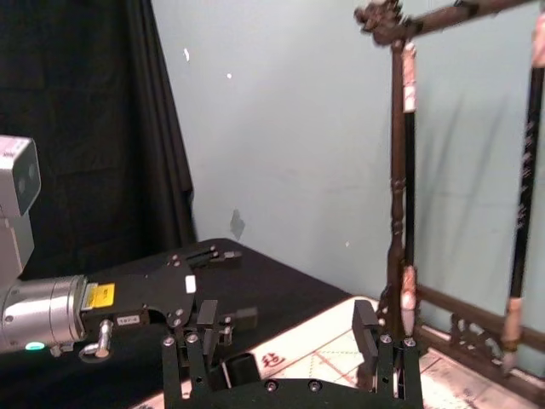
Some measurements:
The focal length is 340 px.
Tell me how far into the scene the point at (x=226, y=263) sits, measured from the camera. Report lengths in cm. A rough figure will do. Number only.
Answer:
35
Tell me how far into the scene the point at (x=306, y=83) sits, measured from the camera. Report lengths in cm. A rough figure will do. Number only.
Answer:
51
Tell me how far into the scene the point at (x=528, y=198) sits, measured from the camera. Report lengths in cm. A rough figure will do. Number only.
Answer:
21
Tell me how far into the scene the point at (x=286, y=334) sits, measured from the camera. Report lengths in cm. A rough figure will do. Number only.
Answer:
43
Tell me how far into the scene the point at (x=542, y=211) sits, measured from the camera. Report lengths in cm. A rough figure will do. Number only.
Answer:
31
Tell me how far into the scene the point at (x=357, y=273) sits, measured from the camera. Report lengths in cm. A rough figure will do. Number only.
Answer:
51
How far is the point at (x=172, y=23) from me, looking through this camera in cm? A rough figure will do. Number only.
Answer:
82
